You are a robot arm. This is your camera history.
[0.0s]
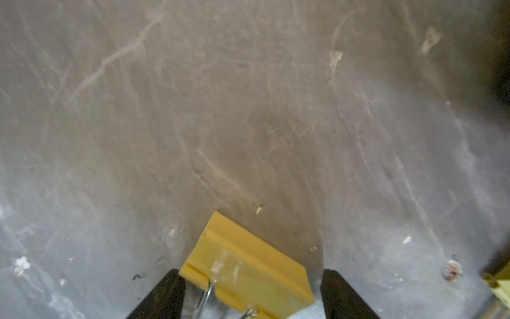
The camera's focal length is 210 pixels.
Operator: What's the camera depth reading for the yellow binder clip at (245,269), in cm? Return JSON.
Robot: {"result_cm": 9}
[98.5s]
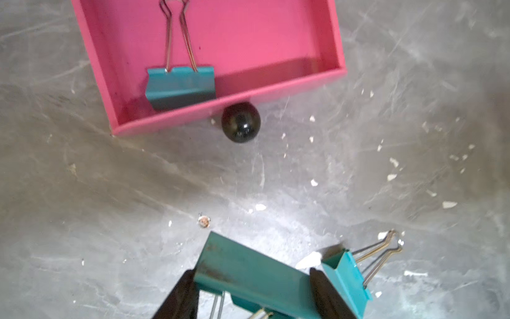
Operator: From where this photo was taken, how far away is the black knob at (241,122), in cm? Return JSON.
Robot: {"result_cm": 15}
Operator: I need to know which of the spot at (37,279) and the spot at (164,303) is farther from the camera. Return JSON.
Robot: {"result": "spot at (37,279)"}
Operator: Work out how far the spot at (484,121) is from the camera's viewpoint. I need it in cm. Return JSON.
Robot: {"result_cm": 23}
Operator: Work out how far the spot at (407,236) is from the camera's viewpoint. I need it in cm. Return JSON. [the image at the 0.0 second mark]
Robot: {"result_cm": 10}
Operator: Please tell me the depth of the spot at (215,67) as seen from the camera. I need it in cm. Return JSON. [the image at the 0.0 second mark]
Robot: {"result_cm": 9}
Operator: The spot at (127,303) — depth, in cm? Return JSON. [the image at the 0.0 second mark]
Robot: {"result_cm": 10}
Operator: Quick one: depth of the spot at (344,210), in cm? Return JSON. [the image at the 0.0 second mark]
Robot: {"result_cm": 10}
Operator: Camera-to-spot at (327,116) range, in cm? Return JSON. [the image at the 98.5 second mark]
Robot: {"result_cm": 20}
